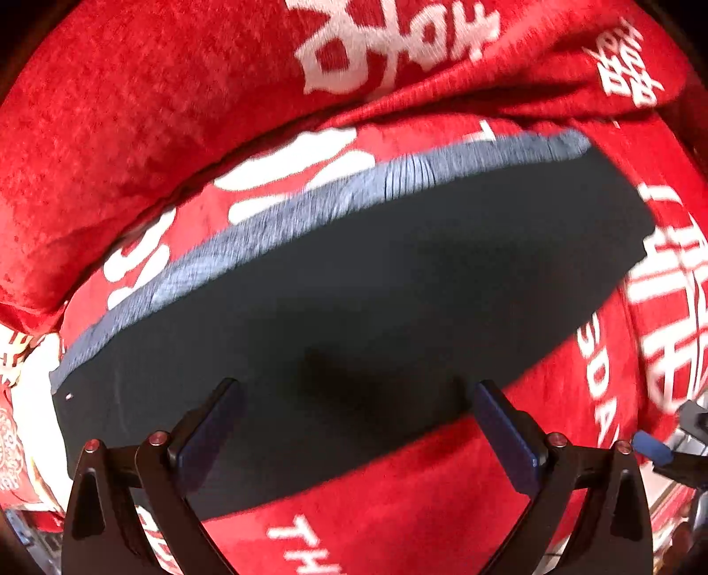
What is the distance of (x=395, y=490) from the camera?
0.524 feet

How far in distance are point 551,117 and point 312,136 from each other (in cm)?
26.1

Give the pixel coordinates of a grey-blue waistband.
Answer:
(247, 248)

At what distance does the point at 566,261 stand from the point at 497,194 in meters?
0.070

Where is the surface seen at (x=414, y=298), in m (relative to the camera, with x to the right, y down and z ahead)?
(0.033, -0.001, 0.149)

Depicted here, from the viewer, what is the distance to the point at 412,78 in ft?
0.568

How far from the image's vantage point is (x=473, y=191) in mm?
164

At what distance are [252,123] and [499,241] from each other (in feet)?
0.690

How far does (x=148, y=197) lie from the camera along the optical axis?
0.195 m

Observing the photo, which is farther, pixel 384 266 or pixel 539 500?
pixel 384 266

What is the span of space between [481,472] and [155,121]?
14.01 inches

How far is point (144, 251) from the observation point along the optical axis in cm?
22.2

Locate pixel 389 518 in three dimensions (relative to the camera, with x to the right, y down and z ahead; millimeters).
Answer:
(25, 164, 157)

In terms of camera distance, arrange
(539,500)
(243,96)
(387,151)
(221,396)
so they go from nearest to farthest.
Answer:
(539,500)
(221,396)
(243,96)
(387,151)

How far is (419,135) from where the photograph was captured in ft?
0.668

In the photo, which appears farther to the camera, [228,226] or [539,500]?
[228,226]

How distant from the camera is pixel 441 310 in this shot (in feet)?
0.483

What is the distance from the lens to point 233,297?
0.157 meters

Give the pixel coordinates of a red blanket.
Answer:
(132,133)
